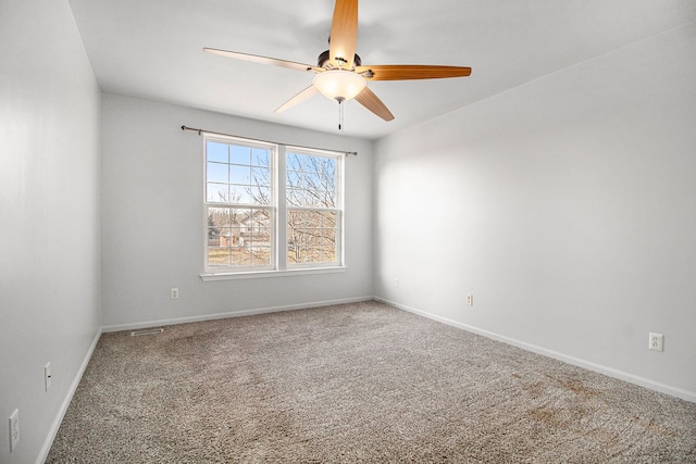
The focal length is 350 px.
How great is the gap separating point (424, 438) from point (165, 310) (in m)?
3.25

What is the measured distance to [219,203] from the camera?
4.32 metres

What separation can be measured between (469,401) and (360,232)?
334 centimetres

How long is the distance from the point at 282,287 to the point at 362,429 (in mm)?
2932

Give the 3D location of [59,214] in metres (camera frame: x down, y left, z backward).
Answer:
(-0.10, 1.67, -2.02)

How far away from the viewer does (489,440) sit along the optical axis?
72.2 inches

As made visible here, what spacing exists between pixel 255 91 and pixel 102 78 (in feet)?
4.54

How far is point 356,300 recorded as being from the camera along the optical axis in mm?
5266

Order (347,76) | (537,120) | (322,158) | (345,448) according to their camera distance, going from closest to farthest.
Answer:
(345,448)
(347,76)
(537,120)
(322,158)

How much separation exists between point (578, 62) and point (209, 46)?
9.66 ft

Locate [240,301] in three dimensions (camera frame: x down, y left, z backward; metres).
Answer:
(0.88, 1.35, -4.40)

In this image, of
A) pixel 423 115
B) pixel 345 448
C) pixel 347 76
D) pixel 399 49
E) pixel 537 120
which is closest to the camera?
pixel 345 448

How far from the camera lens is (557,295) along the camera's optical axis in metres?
3.04

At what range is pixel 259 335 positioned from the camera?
363 cm

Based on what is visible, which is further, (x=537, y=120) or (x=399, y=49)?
(x=537, y=120)

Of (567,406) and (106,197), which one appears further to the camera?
(106,197)

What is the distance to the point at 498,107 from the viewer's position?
11.6 ft

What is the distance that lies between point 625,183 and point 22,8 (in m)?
3.65

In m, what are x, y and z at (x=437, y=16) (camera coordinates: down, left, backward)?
(-1.41, -0.59, -2.28)

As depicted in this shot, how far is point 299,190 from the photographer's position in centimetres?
495

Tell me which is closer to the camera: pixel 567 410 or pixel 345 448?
pixel 345 448

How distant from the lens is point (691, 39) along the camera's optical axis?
2.29 m

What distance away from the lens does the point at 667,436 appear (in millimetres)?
1898
